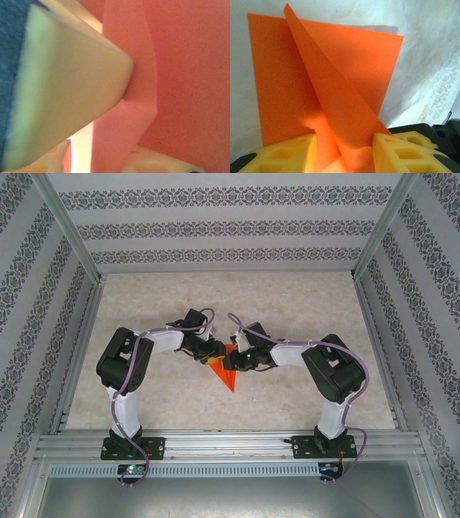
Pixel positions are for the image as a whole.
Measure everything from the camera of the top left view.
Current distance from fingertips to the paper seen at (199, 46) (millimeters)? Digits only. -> 61
